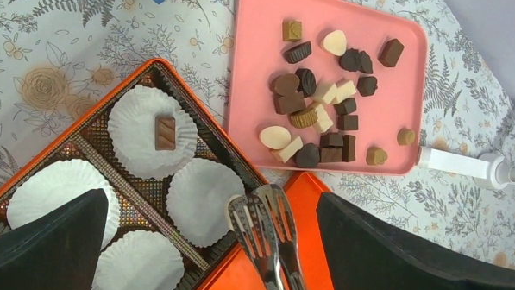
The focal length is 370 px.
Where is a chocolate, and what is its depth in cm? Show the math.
Pixel: (297, 53)
Opposite edges: (286, 59), (310, 46)
Size in the image = √((310 - 286)² + (59 - 46)²) = 27 px
Physical size ≈ 3.4 cm
Distance from the camera = focal length · physical size / size in the image = 370 · 3.4 / 27 = 46.6 cm
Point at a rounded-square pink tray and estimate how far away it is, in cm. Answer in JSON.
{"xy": [274, 2], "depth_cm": 44.7}
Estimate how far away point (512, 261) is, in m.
0.673
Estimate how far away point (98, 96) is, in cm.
37.6
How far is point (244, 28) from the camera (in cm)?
43.4
